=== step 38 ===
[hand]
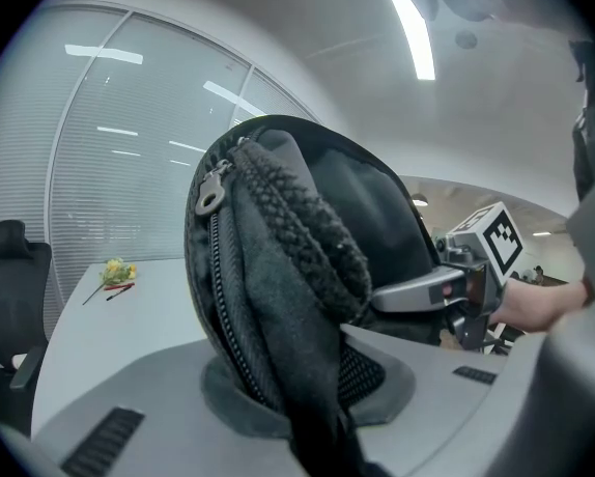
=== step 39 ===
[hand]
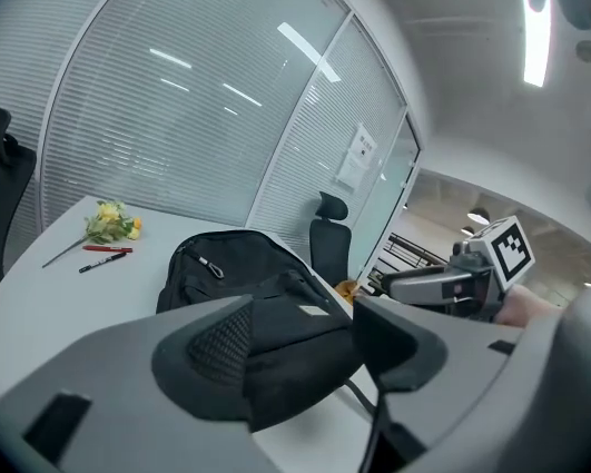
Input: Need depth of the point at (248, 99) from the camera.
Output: 0.61 m
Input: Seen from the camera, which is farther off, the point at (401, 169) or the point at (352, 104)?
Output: the point at (401, 169)
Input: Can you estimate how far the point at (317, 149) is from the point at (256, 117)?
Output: 0.44 m
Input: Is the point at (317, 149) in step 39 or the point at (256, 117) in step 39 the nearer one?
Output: the point at (256, 117) in step 39
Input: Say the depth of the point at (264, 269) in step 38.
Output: 0.09 m
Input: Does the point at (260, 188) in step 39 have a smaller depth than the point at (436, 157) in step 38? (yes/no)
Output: yes
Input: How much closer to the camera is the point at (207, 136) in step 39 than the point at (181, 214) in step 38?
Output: 0.28 m
